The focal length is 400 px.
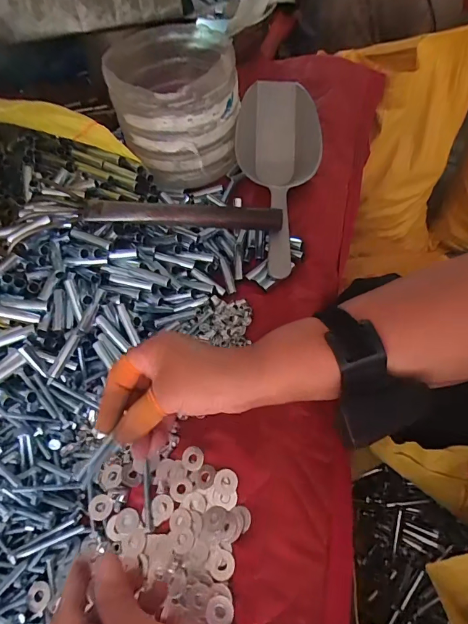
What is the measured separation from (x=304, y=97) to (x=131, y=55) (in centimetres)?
22.8

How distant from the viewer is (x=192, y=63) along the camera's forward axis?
0.528 metres

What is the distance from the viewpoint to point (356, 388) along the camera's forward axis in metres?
0.292

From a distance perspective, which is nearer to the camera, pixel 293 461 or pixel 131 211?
pixel 293 461

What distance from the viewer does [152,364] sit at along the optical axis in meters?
0.303

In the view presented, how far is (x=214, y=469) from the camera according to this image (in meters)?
0.371

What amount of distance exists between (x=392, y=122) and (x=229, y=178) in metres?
0.365

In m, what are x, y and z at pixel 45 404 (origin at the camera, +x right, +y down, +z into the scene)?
(-0.184, 0.091, 0.395)

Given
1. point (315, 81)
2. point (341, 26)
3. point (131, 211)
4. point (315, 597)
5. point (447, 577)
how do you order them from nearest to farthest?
point (315, 597) → point (447, 577) → point (131, 211) → point (315, 81) → point (341, 26)

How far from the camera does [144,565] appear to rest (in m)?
0.342

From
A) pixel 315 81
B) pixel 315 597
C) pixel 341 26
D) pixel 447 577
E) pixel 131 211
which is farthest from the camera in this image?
pixel 341 26

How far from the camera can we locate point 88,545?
35.9 cm

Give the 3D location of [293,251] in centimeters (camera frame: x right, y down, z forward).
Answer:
(6.9, -7.0, 47.0)

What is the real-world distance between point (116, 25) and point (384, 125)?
1.530 ft

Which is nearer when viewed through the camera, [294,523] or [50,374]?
[294,523]

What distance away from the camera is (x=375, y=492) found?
505 mm

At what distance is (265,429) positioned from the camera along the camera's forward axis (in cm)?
37.1

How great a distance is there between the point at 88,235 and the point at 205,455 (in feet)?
0.848

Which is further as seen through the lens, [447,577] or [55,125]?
[55,125]

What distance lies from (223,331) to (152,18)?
46.3 cm

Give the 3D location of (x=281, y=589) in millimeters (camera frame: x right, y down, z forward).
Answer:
(36, 209, 305)

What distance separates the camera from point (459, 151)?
3.609ft

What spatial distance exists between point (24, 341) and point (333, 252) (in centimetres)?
35.3
